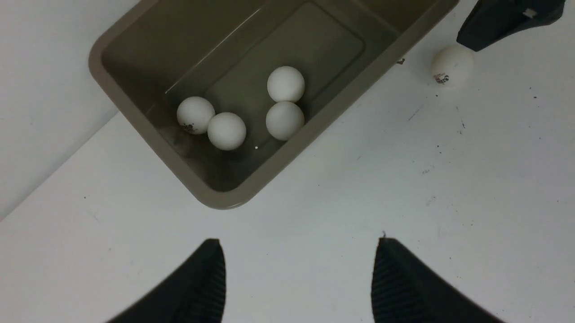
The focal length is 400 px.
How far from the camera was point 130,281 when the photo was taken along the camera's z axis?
423 mm

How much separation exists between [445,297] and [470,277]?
0.325m

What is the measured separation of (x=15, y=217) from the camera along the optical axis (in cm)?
46.6

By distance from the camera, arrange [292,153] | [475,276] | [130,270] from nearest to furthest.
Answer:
[292,153]
[475,276]
[130,270]

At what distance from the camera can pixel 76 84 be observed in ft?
1.336

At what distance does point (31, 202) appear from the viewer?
1.540ft

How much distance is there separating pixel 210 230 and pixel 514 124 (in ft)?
1.087

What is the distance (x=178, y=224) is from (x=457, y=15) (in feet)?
1.289

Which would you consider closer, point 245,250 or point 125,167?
point 245,250

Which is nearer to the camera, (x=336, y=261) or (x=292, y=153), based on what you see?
(x=292, y=153)

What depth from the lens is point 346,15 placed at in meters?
0.482

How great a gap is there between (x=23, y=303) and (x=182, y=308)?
0.457 m

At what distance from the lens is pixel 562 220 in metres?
0.379

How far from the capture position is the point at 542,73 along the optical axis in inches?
17.04

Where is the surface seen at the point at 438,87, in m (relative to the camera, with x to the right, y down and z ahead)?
(0.162, -0.085, 0.442)

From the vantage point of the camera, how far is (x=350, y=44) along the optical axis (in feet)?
1.536

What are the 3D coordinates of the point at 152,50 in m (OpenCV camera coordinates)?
(-0.138, -0.118, 0.413)

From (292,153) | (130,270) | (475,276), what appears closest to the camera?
(292,153)

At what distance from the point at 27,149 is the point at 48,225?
3.65 inches

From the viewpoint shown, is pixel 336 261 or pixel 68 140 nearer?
pixel 336 261

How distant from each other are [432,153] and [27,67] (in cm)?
38.6

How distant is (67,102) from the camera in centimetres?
41.4

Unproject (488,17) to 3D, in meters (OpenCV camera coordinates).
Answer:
(0.151, -0.113, 0.309)
